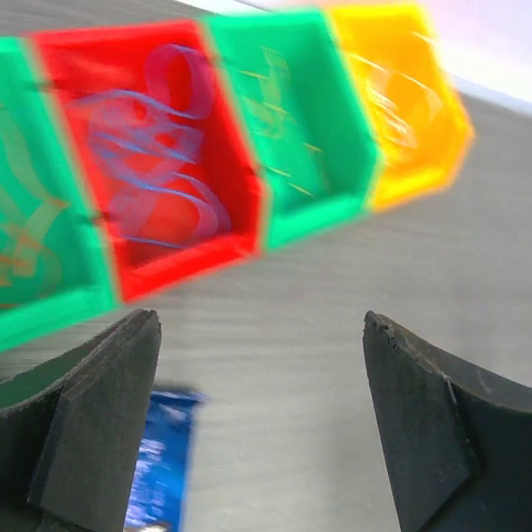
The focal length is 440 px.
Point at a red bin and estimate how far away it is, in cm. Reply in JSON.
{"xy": [174, 185], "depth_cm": 36.6}
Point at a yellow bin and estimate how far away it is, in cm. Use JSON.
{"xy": [422, 132], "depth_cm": 45.9}
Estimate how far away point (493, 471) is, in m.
0.065
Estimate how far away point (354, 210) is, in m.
0.399
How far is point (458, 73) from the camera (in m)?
0.556
